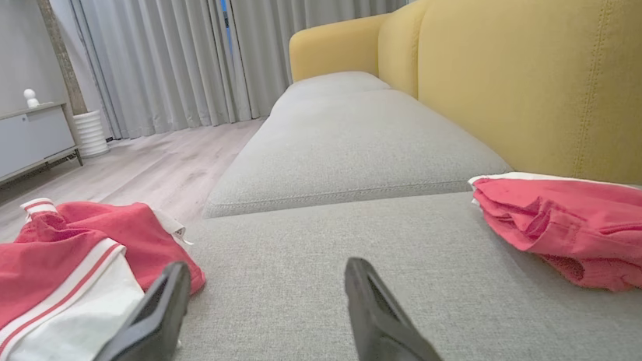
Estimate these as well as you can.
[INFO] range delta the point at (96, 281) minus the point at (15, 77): -8.1ft
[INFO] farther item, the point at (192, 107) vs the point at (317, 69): the point at (192, 107)
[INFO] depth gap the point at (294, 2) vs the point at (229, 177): 9.1ft
